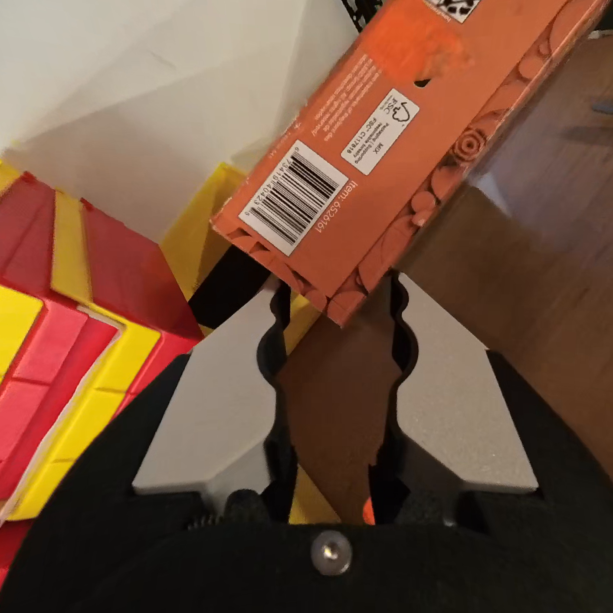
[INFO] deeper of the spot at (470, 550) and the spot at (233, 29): The spot at (233, 29).
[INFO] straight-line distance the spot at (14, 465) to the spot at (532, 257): 17.8 inches.
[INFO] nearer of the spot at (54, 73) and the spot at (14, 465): The spot at (14, 465).
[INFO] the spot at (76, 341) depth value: 10.7 inches.
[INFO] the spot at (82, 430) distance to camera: 12.0 inches.
